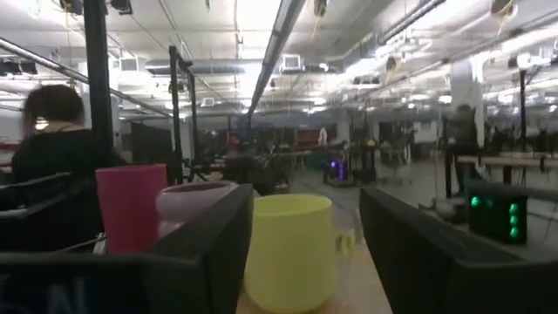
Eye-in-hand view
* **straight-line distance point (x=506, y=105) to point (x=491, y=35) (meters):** 1.01
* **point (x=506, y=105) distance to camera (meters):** 3.09
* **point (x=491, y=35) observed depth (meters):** 3.45
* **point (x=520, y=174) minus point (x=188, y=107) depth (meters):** -1.40
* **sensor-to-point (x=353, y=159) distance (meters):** 4.61
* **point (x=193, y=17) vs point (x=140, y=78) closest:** point (x=193, y=17)
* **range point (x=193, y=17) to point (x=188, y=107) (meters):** 1.26
